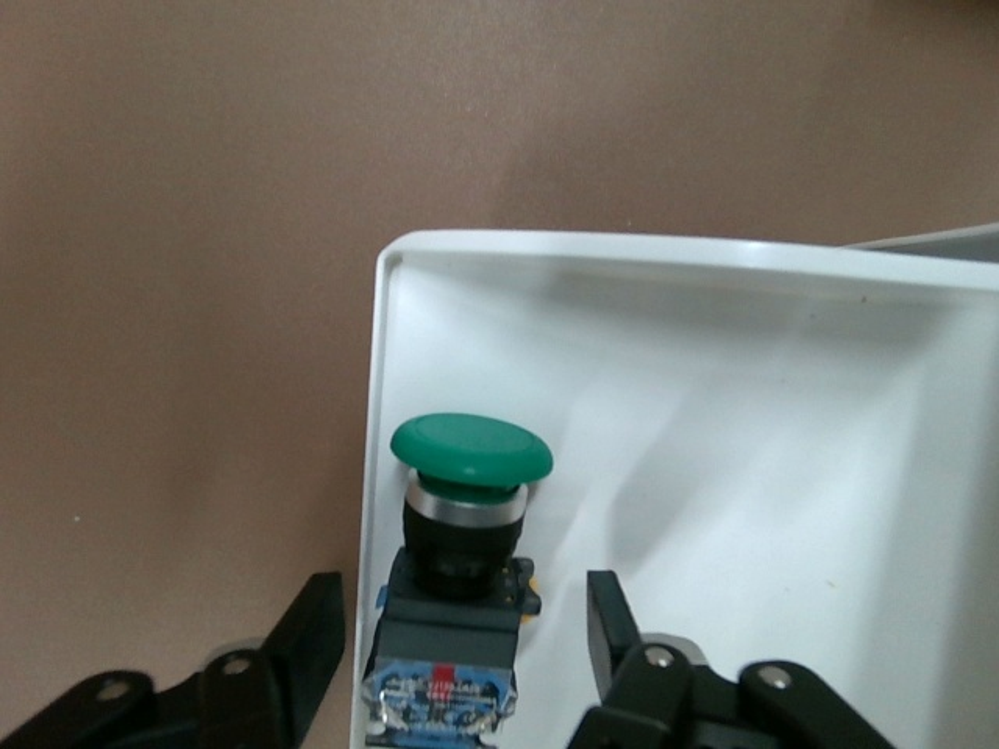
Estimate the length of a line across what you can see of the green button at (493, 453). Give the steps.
Real size ≈ 3.6 cm
Edges: (391, 437), (552, 463)
Apparent size = sqrt((552 - 391)^2 + (463 - 437)^2) = 163 px
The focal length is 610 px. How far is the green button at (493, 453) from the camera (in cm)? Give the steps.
Distance from the camera = focal length * real size / apparent size = 610 * 3.6 / 163 = 13.5 cm
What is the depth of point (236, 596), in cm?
24.8
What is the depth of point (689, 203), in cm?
23.1
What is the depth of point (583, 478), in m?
0.167
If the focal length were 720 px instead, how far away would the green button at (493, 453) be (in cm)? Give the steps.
Distance from the camera = focal length * real size / apparent size = 720 * 3.6 / 163 = 15.9 cm
